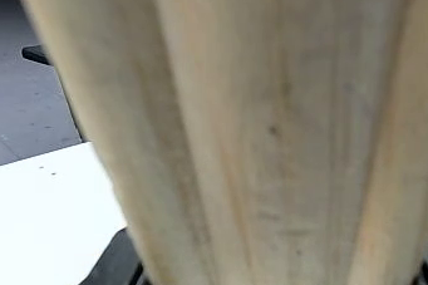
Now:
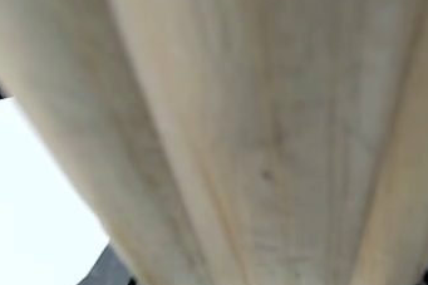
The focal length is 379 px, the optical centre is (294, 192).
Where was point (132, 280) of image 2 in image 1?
on the gripper
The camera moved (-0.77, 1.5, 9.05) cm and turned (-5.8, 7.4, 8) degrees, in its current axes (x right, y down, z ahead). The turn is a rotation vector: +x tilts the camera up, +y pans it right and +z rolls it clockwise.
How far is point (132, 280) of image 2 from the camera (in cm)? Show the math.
Same point in image 1: it moves with the camera, so can't triangulate
Depth by eye ≈ 6.2 cm
